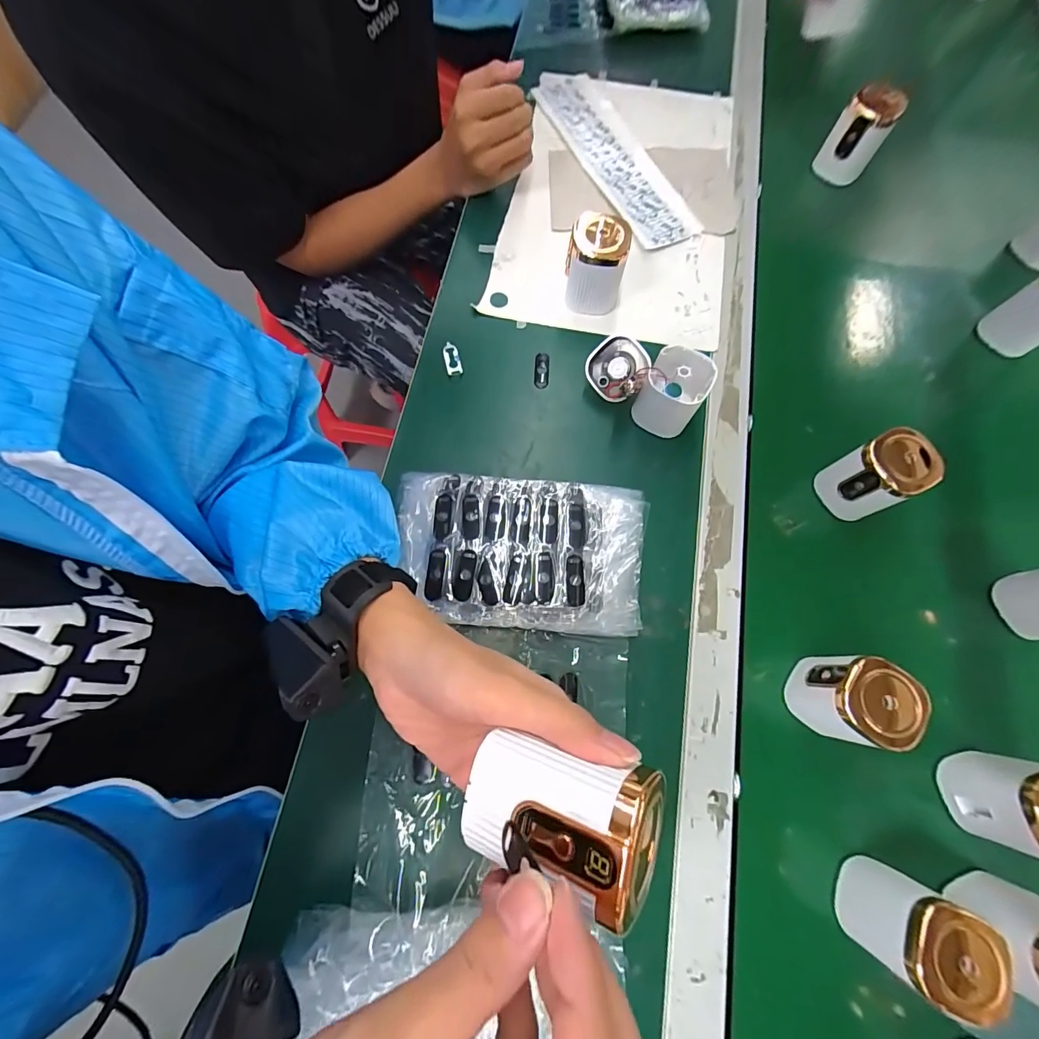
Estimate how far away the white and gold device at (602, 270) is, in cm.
45.0
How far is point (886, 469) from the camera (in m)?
0.36
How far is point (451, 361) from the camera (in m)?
0.46
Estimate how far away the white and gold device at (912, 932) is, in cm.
29.3
